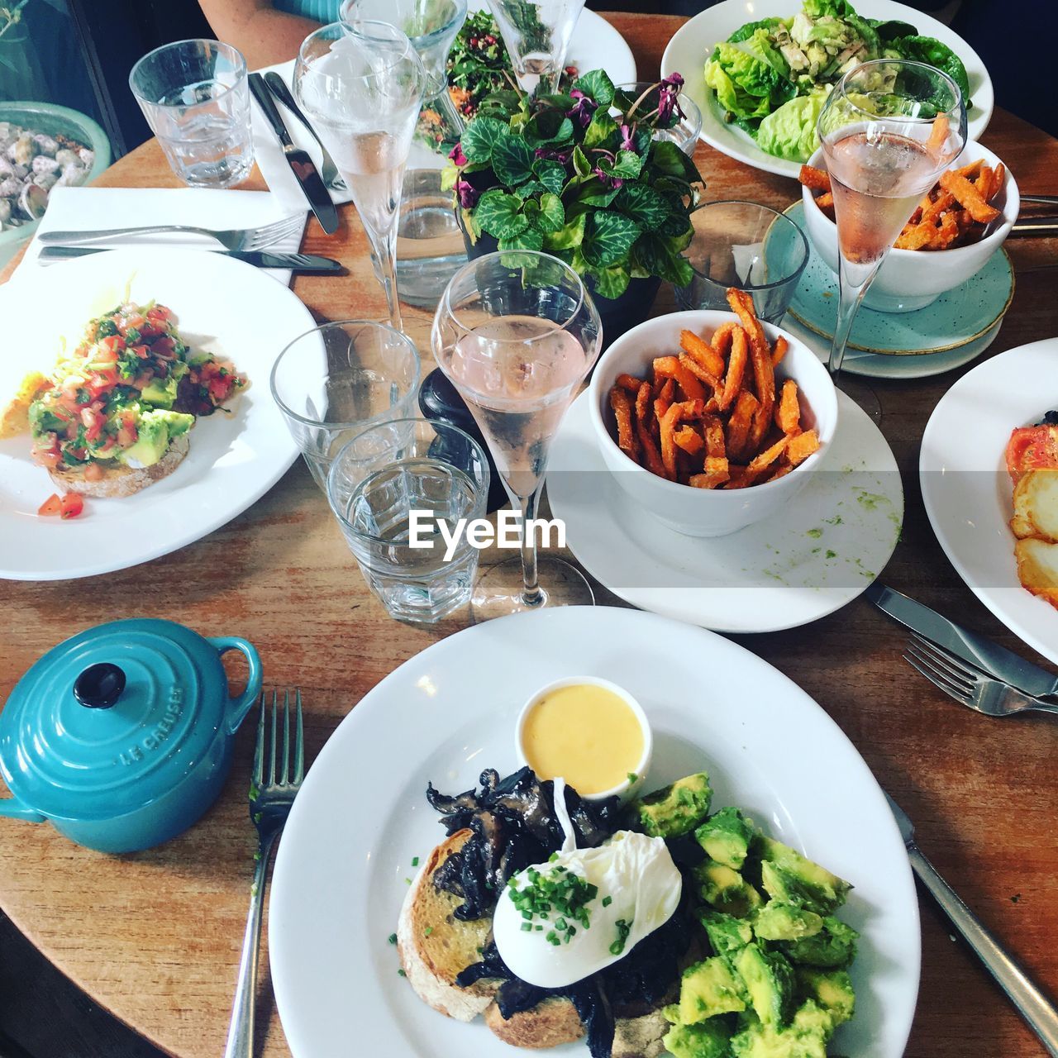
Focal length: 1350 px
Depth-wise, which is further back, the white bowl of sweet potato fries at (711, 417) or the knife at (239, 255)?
The knife is further away.

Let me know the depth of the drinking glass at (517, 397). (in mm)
That's 638 mm.

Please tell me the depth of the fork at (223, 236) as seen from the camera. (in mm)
It's 909 mm away.

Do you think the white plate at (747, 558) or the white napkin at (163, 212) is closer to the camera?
The white plate is nearer.

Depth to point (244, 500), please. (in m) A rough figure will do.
0.76 m, roughly.

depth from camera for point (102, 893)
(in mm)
Depth: 652 mm.

